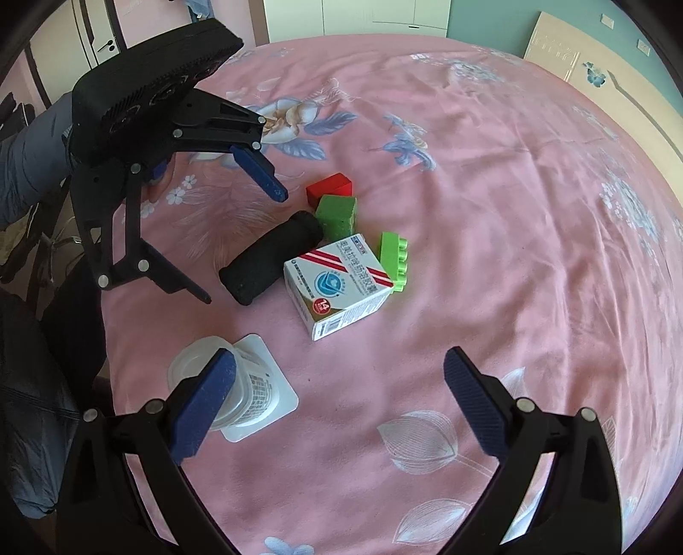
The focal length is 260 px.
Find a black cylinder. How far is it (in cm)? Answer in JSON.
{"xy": [255, 270], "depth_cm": 17.4}
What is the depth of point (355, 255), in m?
0.164
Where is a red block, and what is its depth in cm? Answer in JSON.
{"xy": [337, 184], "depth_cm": 23.1}
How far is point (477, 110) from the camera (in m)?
0.344
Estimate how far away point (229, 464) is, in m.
0.134
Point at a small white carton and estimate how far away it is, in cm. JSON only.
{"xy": [337, 284], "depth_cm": 15.3}
